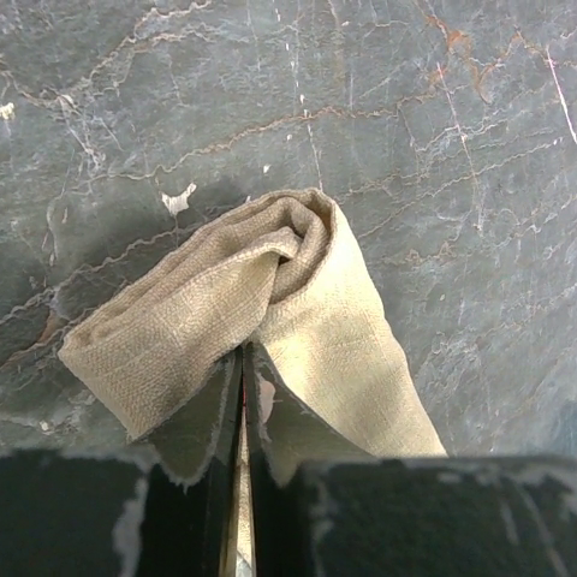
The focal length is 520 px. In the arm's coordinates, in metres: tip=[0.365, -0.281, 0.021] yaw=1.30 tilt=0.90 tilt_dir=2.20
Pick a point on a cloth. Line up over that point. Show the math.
Cloth: pixel (263, 281)
Spot straight below the gripper: (219, 345)
Error right in the picture: about -0.004 m
Error up in the picture: about 0.025 m
Picture right, in the arm's axes = (cos(yaw), sin(yaw)) = (cos(1.30), sin(1.30)) = (0.267, 0.964)
Picture up, in the arm's axes = (-sin(yaw), cos(yaw)) = (-0.964, 0.267)
Move = error right * picture right + error up * picture up = -0.004 * (0.267, 0.964) + 0.025 * (-0.964, 0.267) = (-0.025, 0.003) m
New position = tip + move = (0.365, -0.281) + (-0.025, 0.003) = (0.340, -0.278) m
Distance to move = sqrt((-0.025)^2 + 0.003^2) = 0.025 m
Lined up already (within 0.02 m)? 0.025 >= 0.02, so no
